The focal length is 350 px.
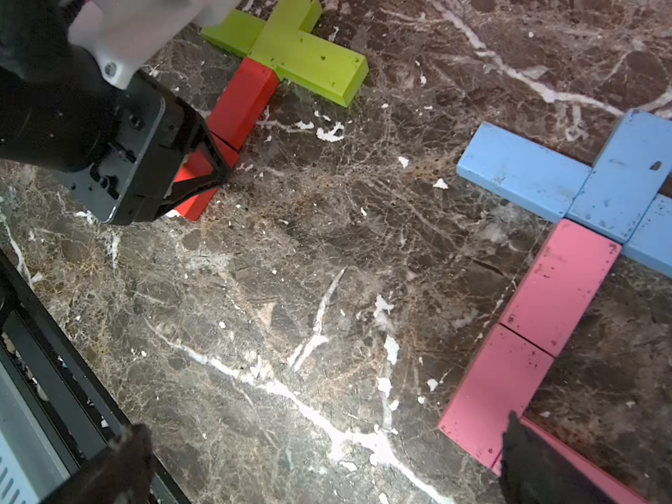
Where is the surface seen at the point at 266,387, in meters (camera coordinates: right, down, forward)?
(-0.046, 0.084, 0.231)

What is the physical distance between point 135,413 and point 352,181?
0.744 feet

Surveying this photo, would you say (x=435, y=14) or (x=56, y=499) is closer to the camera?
(x=56, y=499)

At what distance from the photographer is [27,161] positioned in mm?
146

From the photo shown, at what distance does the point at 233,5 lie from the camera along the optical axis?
19.0 centimetres

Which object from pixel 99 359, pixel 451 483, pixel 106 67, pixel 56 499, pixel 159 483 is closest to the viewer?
pixel 56 499

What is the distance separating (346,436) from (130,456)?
15.1cm

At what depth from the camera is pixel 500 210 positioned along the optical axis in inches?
8.14

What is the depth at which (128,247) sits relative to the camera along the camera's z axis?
0.285m

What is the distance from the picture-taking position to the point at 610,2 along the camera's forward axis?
207mm

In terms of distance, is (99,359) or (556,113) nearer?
(556,113)

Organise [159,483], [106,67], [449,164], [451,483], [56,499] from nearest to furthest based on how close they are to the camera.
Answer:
1. [56,499]
2. [106,67]
3. [451,483]
4. [449,164]
5. [159,483]

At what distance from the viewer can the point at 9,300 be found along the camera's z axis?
1.016ft

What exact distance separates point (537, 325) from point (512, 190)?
67mm

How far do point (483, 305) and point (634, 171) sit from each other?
9.5 cm

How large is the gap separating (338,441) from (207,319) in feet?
0.392

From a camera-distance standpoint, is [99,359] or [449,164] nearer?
[449,164]

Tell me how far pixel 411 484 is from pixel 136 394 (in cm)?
20.4

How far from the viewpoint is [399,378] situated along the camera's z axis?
20.8 centimetres

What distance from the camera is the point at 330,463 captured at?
0.211 meters

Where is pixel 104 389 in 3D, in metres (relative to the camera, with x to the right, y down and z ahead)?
(-0.184, 0.102, 0.270)

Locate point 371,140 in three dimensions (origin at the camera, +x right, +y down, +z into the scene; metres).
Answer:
(0.024, -0.071, 0.237)

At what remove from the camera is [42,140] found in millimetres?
142
